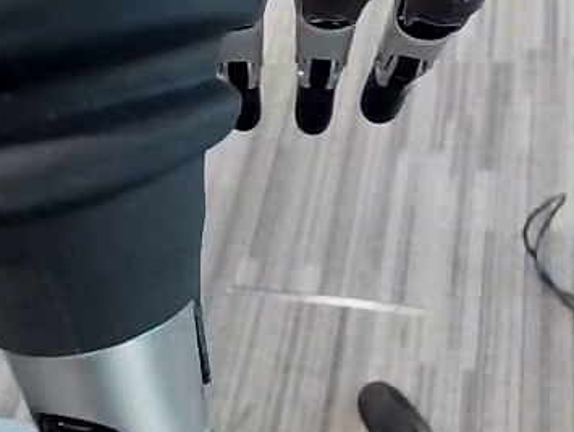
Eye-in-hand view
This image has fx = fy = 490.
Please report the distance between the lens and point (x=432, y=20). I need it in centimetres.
12 cm
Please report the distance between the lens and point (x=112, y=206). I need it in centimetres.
6 cm
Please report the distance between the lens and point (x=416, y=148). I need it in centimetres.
88 cm
